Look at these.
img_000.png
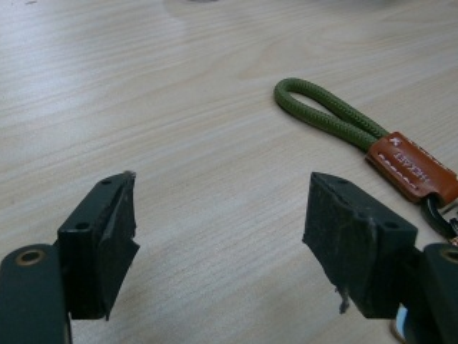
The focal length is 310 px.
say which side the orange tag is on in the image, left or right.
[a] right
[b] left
[a] right
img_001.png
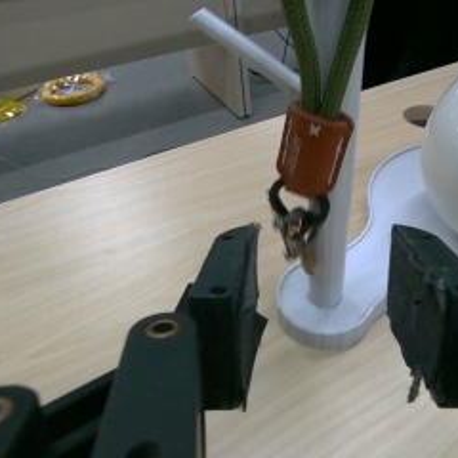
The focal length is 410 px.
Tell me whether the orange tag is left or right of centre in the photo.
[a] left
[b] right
[b] right
